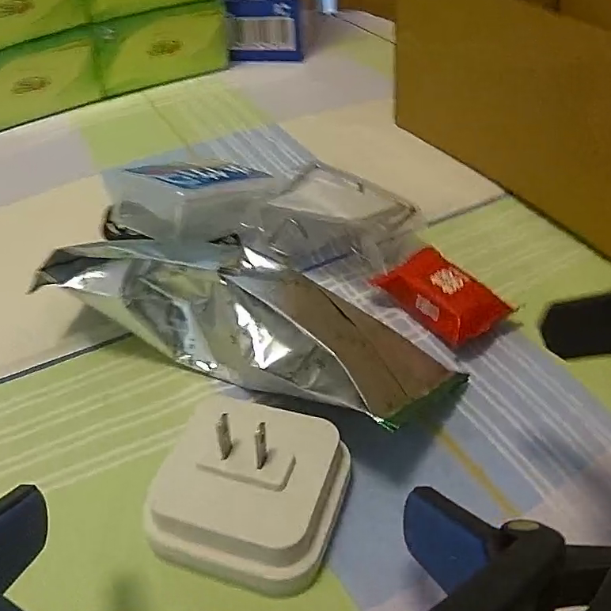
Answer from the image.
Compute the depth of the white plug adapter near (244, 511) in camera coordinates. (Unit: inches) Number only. 7.1
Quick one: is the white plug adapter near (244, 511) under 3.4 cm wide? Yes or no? no
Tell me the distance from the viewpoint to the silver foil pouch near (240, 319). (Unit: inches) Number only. 8.6
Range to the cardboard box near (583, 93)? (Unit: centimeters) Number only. 25.8
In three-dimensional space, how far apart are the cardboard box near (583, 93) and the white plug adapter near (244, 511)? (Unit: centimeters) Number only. 27.9
